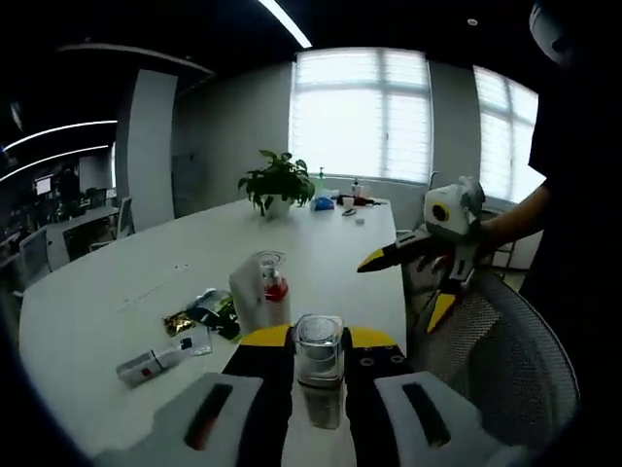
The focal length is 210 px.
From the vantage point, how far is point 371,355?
2.87 inches

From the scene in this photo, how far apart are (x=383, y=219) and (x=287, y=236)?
1.963ft

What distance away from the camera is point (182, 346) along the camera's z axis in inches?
10.06

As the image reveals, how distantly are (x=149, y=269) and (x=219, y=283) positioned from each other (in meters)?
0.28

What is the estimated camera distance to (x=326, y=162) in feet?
7.94

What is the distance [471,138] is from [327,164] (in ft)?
6.14

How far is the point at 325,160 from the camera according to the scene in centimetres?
241.2

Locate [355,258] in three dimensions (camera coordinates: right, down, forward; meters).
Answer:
(0.125, 0.078, 0.627)

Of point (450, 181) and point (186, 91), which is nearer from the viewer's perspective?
point (450, 181)

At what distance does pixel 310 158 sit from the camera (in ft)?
8.07

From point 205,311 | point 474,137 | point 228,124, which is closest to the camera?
point 205,311

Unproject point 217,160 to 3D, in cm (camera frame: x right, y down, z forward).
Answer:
(-151.4, -113.1, 278.9)

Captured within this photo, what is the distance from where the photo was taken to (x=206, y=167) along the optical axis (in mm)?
2888

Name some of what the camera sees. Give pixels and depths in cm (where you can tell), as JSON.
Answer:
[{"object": "small bottle", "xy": [320, 362], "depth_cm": 9.8}, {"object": "white table", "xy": [117, 292]}, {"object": "grey mesh chair", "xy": [496, 341]}, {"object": "potted plant", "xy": [277, 185], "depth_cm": 98.3}]

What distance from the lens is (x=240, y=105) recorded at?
2453 mm

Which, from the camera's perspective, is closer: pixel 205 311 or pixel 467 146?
pixel 205 311

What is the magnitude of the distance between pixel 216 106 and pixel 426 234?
3.52 meters

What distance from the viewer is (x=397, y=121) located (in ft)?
6.56
